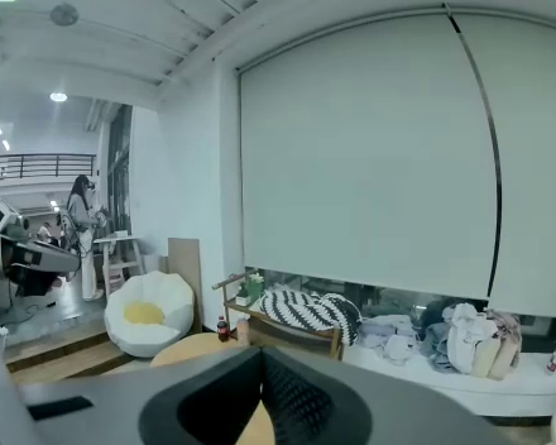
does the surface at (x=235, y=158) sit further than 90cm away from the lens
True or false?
true
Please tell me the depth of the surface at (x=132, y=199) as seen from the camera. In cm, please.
roughly 281.4cm
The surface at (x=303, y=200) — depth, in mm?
roughly 1321mm
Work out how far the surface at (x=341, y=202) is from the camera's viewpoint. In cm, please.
roughly 118.2cm
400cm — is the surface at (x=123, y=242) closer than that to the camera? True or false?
true
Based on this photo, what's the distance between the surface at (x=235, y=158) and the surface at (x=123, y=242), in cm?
roughly 174.3cm
